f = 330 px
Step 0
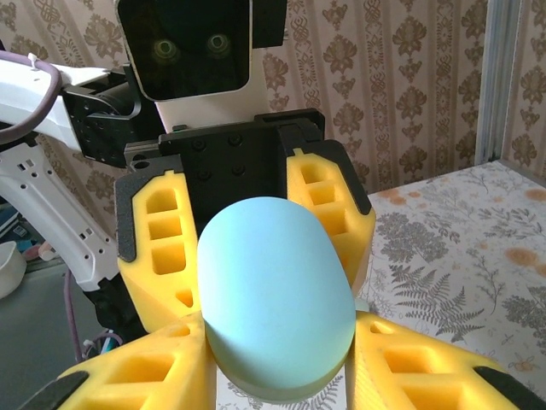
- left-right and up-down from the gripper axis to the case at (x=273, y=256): 0 cm left and 2 cm up
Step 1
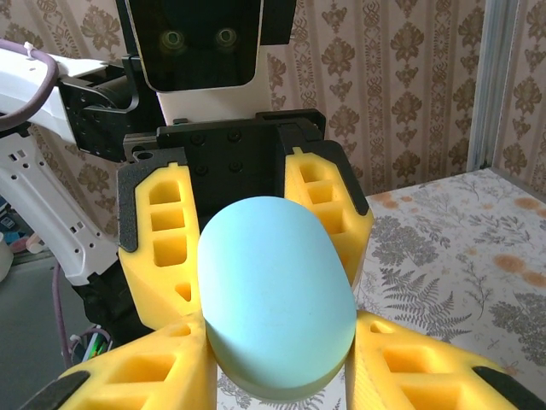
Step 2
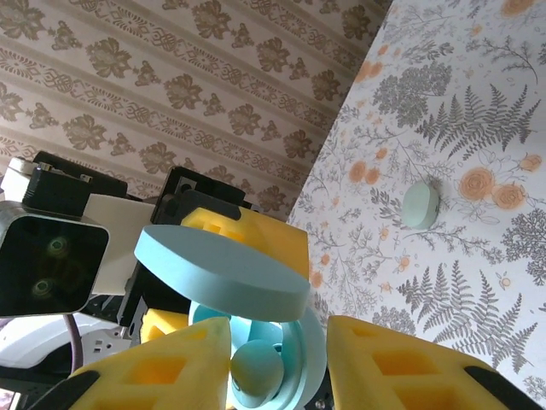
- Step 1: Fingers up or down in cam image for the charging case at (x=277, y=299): up
